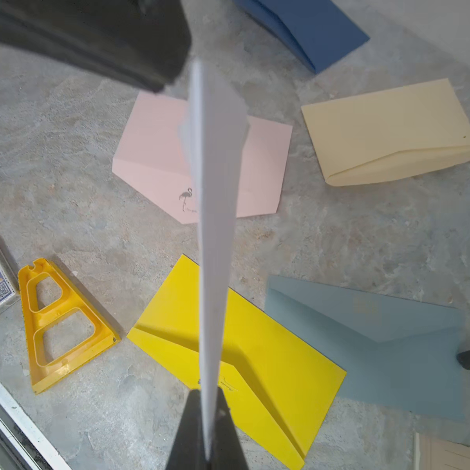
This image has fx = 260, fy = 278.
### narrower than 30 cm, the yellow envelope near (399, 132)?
yes

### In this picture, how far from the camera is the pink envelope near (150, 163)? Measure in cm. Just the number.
35.5

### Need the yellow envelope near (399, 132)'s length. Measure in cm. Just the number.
22.7

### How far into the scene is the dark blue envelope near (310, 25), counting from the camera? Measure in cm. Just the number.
41.0

